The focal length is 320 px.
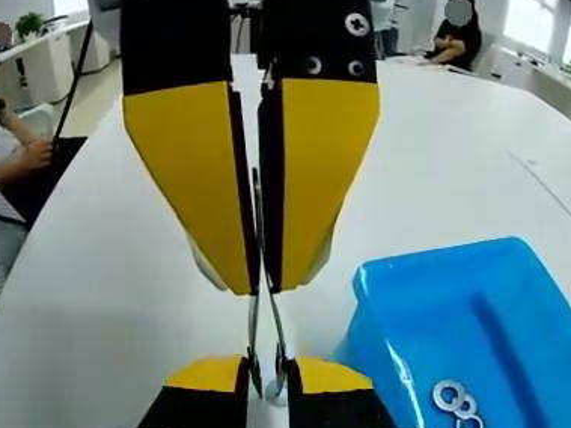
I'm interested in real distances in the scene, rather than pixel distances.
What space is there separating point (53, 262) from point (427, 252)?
0.805 feet

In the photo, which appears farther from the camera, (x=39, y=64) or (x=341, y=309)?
(x=39, y=64)

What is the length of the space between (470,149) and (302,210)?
0.396 metres

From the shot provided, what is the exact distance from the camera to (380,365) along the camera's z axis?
0.396 ft

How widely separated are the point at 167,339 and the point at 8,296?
13.4 centimetres

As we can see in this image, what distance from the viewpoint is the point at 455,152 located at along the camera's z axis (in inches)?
13.97

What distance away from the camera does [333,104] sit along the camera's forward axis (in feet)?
0.197

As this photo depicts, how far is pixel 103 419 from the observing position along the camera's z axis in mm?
116

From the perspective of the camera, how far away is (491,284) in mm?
174

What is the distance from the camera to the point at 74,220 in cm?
22.5

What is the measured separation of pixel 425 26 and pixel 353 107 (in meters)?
4.782

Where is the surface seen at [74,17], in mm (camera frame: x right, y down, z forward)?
(-2939, -2794, 3127)

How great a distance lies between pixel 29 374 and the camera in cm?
12.3

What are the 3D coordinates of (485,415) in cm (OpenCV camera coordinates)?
(11.1, 11.0, 12.3)

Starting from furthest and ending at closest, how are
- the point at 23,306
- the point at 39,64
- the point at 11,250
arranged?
the point at 39,64
the point at 11,250
the point at 23,306

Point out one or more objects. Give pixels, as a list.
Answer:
- small blob (273, 389)

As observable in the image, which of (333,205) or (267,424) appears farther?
(267,424)

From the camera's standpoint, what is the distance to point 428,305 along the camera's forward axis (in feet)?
0.565
